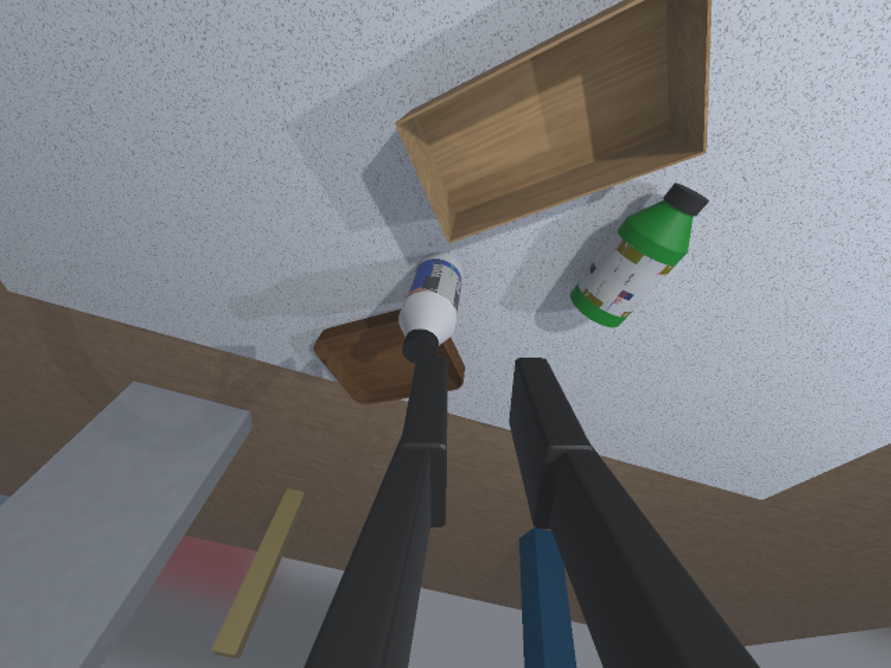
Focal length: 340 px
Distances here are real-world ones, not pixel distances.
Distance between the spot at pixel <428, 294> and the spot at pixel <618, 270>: 0.171 m
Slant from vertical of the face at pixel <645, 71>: 90°
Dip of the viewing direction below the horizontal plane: 49°
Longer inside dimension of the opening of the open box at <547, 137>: 0.186 m
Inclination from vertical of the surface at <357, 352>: 90°
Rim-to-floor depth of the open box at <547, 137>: 0.061 m
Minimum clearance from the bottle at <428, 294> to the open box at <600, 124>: 0.043 m
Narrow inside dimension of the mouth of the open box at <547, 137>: 0.093 m
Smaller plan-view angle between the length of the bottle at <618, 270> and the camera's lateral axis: 70°
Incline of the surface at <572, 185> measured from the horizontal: 90°
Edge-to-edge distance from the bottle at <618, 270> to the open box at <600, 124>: 0.030 m
